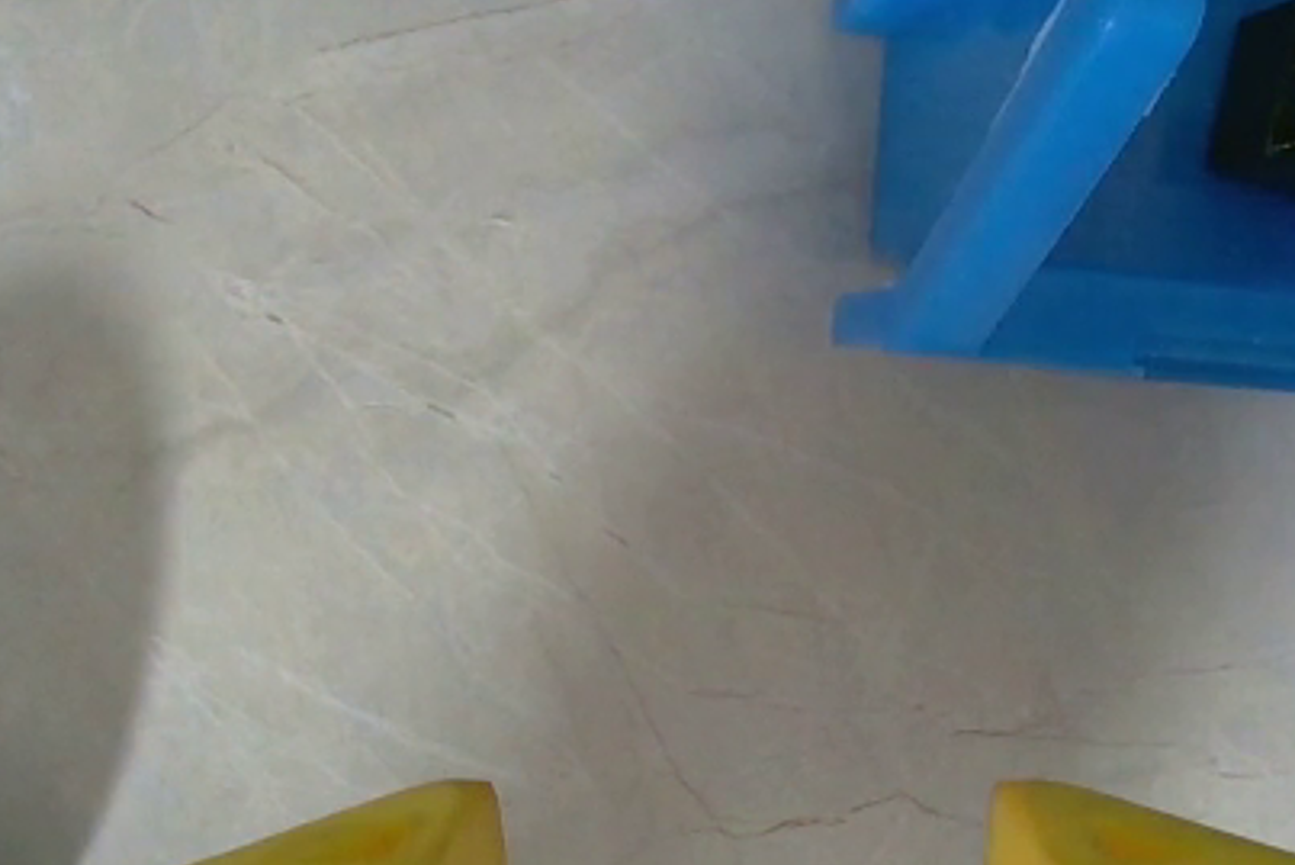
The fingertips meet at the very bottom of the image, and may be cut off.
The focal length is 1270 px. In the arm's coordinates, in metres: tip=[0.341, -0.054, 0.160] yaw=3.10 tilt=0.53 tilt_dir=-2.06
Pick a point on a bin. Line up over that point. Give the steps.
Bin: pixel (1045, 146)
Going straight down, the gripper lands at: (552, 583)
Offset right in the picture ≈ 0.047 m
Offset up in the picture ≈ 0.061 m
Picture right, in the arm's axes = (cos(yaw), sin(yaw)) = (cos(3.10), sin(3.10)) = (-0.999, 0.042)
Picture up, in the arm's axes = (-sin(yaw), cos(yaw)) = (-0.042, -0.999)
Move = offset right * picture right + offset up * picture up = 0.047 * (-0.999, 0.042) + 0.061 * (-0.042, -0.999) = (-0.050, -0.059) m
Goal = tip + move = (0.341, -0.054) + (-0.050, -0.059) = (0.291, -0.113) m
Length of the move = sqrt((-0.050)^2 + (-0.059)^2) = 0.077 m
Lined up already (within 0.02 m)? 0.077 >= 0.02, so no
